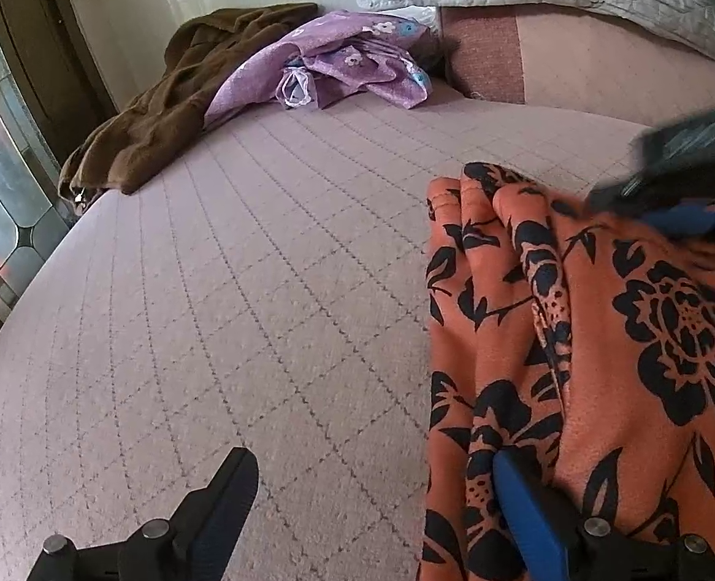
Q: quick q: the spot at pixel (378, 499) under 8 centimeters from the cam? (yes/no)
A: no
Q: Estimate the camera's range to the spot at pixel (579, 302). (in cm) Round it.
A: 11 centimeters
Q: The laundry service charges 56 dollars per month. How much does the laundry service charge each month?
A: The laundry service charges 56 dollars each month.
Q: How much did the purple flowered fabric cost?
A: I can't tell from the photo what the purple flowered fabric cost.
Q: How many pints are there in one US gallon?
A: There are 8 pints in one US gallon.
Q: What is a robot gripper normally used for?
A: A gripper is normally used for grasping, holding and moving objects.
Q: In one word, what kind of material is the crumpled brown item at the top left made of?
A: Fabric
